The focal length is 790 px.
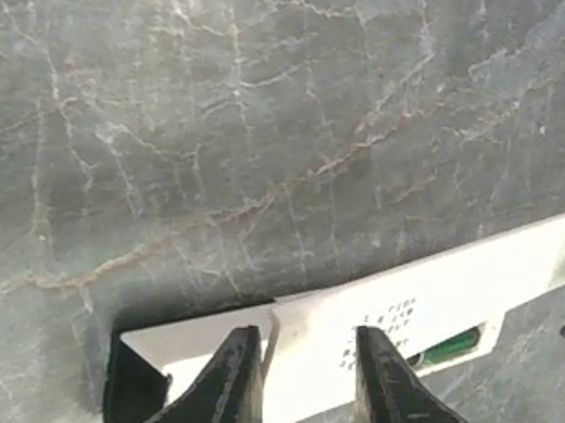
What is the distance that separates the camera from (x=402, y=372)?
0.117 meters

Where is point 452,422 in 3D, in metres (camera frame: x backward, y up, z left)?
(-0.097, -0.026, -0.021)

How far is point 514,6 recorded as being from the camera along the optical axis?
0.257 metres

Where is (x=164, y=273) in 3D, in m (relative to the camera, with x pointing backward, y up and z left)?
(-0.197, -0.016, 0.029)

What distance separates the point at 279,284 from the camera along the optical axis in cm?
22.8

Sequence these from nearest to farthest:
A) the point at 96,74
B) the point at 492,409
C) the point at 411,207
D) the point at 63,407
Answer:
the point at 96,74 < the point at 63,407 < the point at 411,207 < the point at 492,409

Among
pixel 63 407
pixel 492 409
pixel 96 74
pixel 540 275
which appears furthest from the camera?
pixel 492 409

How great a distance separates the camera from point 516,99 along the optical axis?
0.279m

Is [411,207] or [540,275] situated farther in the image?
[411,207]

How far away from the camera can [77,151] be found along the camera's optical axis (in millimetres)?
170

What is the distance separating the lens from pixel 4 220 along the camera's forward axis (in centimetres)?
16.4

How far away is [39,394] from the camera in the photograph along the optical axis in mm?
185

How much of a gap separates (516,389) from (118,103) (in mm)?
270

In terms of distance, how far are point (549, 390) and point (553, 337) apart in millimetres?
39

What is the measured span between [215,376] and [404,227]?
0.499 ft

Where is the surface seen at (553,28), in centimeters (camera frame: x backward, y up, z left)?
(-27.9, 6.5, -9.6)

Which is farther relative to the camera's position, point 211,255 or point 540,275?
point 540,275

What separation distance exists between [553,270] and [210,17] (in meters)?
0.131

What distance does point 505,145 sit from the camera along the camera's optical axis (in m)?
0.284

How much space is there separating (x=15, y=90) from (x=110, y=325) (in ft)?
0.205

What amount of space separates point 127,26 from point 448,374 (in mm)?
209

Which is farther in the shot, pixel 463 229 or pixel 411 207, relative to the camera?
pixel 463 229

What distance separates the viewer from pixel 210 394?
108 millimetres
